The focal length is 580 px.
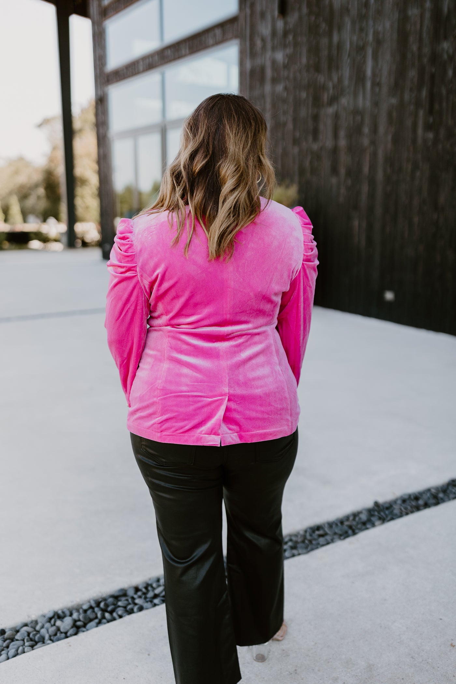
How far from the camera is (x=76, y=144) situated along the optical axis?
90.1ft

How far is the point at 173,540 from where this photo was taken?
1.30 meters

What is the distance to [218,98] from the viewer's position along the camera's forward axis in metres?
1.18

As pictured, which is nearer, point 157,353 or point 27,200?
point 157,353

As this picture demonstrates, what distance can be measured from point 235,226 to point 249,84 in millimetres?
7767

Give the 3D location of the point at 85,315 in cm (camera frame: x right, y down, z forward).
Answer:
(-168, -31, 682)

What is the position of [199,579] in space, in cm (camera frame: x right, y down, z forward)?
(-7, 54, 131)

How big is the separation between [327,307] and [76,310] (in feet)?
10.4

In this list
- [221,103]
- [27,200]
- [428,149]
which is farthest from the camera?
[27,200]

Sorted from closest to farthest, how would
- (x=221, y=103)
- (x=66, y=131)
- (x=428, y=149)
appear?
1. (x=221, y=103)
2. (x=428, y=149)
3. (x=66, y=131)

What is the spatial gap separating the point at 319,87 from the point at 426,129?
178 cm

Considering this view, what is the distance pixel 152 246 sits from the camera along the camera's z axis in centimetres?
117

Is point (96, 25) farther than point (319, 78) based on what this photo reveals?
Yes

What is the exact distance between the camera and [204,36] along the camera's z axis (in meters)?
9.15

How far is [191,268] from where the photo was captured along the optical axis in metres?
1.16

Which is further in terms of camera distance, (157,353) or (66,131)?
(66,131)

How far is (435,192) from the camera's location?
5711 mm

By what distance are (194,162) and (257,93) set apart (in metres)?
7.50

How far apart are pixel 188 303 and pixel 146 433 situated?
30 cm

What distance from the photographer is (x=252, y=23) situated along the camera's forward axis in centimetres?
792

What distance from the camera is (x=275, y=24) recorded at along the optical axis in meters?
7.48

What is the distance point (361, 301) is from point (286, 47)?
3.40 meters

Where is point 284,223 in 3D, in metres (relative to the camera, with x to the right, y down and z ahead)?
(0.12, -0.25, 1.24)
